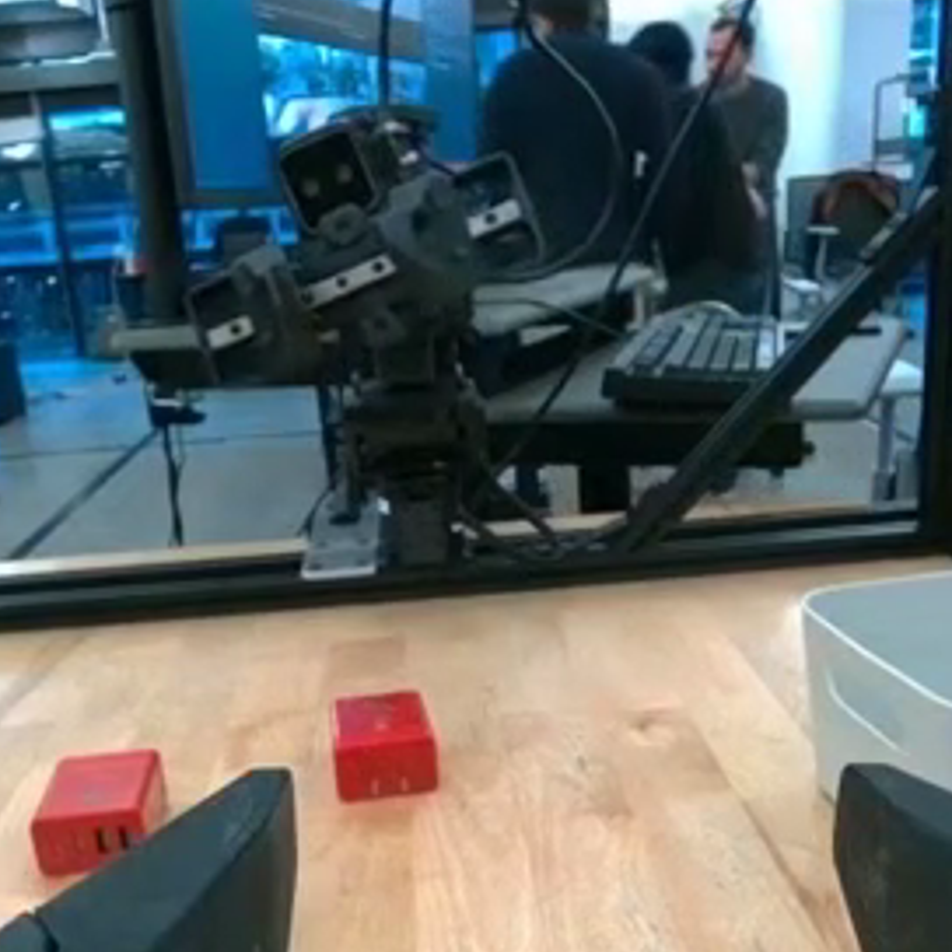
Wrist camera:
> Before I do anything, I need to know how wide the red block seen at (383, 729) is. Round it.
2 inches
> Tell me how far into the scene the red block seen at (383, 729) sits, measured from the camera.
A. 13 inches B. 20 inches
B
